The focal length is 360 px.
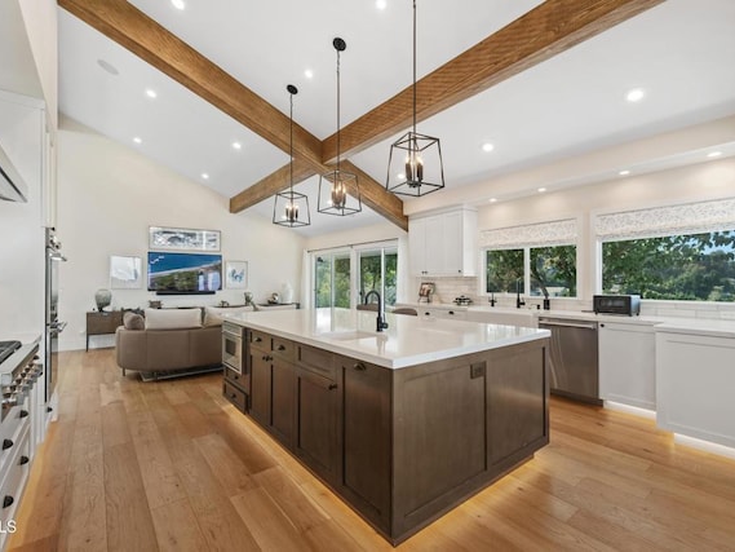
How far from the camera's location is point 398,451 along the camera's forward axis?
176 cm

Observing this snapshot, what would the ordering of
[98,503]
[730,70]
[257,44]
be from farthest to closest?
1. [257,44]
2. [730,70]
3. [98,503]

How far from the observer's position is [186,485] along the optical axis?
7.77 feet

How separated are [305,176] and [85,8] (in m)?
3.02

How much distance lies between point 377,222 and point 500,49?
15.6 ft

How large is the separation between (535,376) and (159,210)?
8232 mm

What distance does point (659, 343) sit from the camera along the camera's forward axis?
3.06 meters

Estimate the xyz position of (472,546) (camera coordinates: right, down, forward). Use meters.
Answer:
(0.52, 1.35, 1.80)

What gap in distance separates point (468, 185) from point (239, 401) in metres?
4.03

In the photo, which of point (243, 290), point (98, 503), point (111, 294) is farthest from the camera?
point (243, 290)

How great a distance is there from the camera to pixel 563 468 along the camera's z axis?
251 cm

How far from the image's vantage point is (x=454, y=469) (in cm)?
204

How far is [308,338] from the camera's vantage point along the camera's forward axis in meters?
2.36

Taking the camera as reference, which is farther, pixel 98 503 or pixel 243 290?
pixel 243 290

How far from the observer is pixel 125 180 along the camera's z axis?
767 centimetres

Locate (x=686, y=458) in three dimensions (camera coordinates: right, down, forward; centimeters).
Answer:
(237, 136, 266)

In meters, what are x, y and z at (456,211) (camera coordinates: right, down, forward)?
(1.35, -0.98, 5.47)

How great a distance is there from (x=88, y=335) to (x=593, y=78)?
28.1ft

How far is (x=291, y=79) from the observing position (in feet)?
13.6

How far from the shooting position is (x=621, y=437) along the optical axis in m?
3.00

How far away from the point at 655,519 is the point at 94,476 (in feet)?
11.4

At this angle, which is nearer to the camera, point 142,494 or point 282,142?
point 142,494

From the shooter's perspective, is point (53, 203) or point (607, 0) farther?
point (53, 203)
